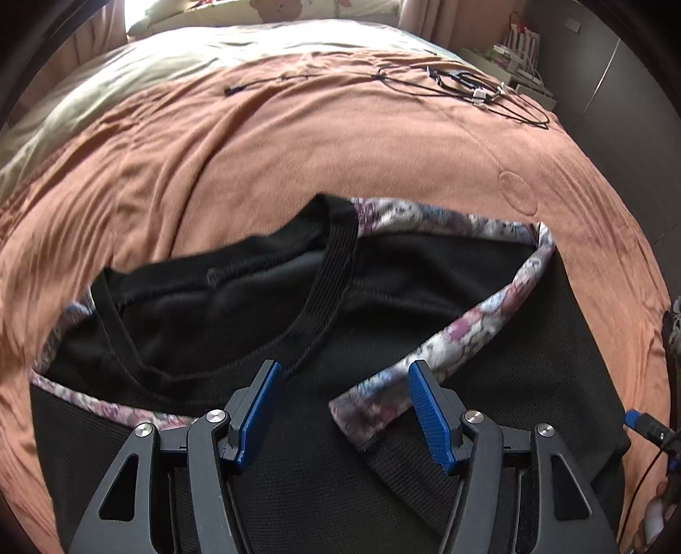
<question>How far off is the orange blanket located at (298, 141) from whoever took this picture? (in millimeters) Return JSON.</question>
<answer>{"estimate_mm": 203}</answer>
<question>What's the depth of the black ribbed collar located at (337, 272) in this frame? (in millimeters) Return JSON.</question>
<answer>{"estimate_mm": 160}</answer>
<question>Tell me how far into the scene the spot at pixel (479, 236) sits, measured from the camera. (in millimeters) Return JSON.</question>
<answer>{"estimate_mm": 181}</answer>
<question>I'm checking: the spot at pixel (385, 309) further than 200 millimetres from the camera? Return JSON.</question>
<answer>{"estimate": false}</answer>
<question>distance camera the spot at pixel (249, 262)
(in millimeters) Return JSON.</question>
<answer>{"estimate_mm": 157}</answer>
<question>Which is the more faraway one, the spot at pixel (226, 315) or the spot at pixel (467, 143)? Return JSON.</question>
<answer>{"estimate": "spot at pixel (467, 143)"}</answer>
